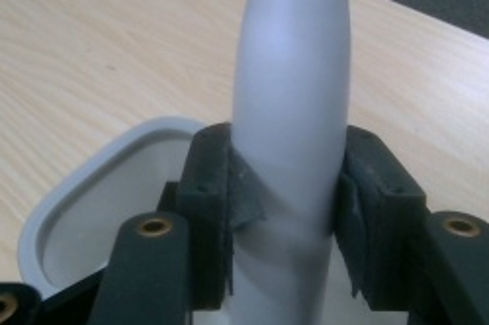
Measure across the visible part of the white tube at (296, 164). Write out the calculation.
Real size ≈ 2.0 cm
Opposite edges: (245, 161), (339, 167)
Apparent size = √((339 - 245)² + (167 - 161)²) = 94 px
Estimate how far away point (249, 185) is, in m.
0.09
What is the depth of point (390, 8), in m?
0.36
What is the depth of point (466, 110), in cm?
29.4
